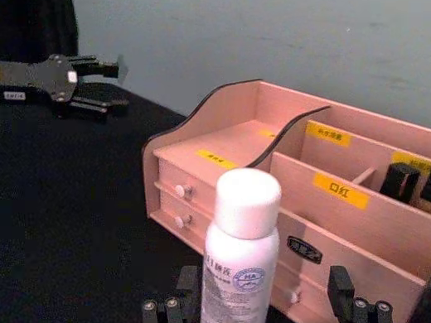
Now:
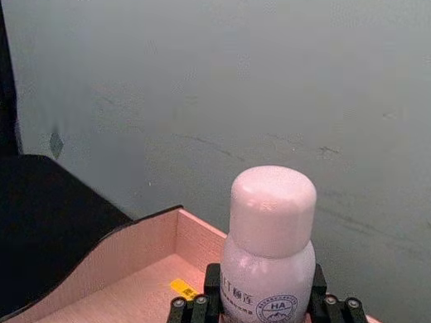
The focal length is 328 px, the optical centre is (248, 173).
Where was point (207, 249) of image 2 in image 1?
[284, 108]
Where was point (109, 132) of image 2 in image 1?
[176, 47]
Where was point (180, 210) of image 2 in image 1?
[260, 82]
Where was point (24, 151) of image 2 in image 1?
[86, 81]
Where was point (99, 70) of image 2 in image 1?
out of view
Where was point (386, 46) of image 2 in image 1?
out of view
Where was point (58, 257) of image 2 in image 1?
hidden
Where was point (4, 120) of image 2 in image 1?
[69, 54]
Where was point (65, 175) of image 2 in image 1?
[132, 95]
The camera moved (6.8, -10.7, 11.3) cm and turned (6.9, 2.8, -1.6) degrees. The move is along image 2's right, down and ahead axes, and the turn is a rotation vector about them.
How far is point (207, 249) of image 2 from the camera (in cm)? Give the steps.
Same point in image 1: (284, 108)
Lens distortion: small
Corrected for the turn = (284, 108) rotated by (-6.9, -2.8, 1.6) degrees = (269, 149)
Parallax in y = 149 - 249 = -100 px
Pixels from centre = 149 - 173 = -24 px
Depth = (focal length * move down - pixels from centre * move ahead) / parallax = (328 * (-10.7) - (-24) * 11.3) / (-100) = (-3509.6 - (-271.2)) / (-100) = -3238.4 / (-100) = 32.4 cm
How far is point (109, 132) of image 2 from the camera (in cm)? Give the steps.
Same point in image 1: (176, 47)
Lens distortion: small
Corrected for the turn = (176, 47) rotated by (-6.9, -2.8, 1.6) degrees = (165, 87)
Parallax in x = 165 - 109 = 56 px
Pixels from centre = 165 - 248 = -83 px
Depth = (focal length * move right - pixels from centre * move ahead) / parallax = (328 * 6.8 - (-83) * 11.3) / 56 = (2230.4 - (-937.9)) / 56 = 3168.3 / 56 = 56.6 cm
